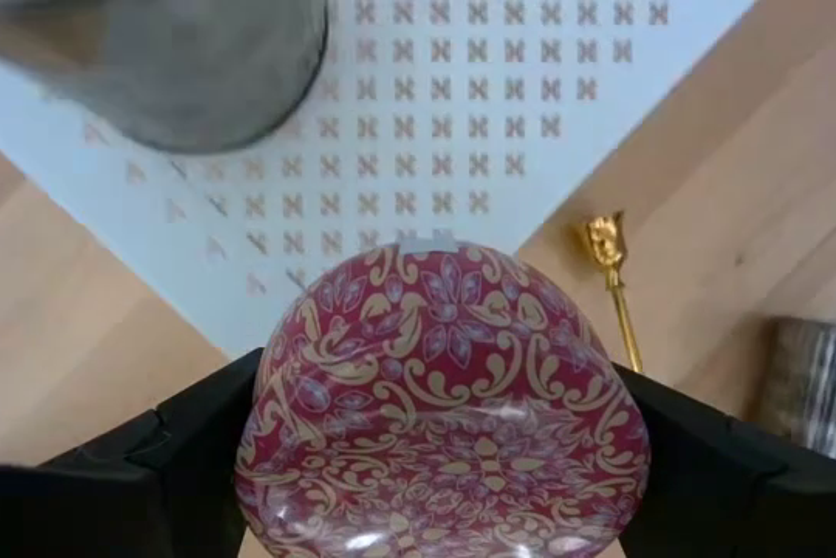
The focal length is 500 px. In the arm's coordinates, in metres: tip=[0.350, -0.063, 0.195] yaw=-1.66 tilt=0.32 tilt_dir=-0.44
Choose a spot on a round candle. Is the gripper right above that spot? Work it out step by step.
Round candle: pixel (440, 406)
Going straight down, the gripper lands at: (421, 371)
Gap right in the image: about -0.005 m, ignoring height (the point only appears right of the landing spot because of the viewpoint)
Gap up in the image: about 0.004 m
Image right, in the arm's axes = (cos(yaw), sin(yaw)) = (cos(-1.66), sin(-1.66)) = (-0.089, -0.996)
Image up, in the arm's axes = (-sin(yaw), cos(yaw)) = (0.996, -0.089)
Move = gap right * image right + gap up * image up = -0.005 * (-0.089, -0.996) + 0.004 * (0.996, -0.089) = (0.004, 0.005) m
New position = tip + move = (0.350, -0.063) + (0.004, 0.005) = (0.354, -0.058) m
Distance to move = sqrt(0.004^2 + 0.005^2) = 0.006 m
Lined up (within 0.02 m)? 0.006 < 0.02, so yes
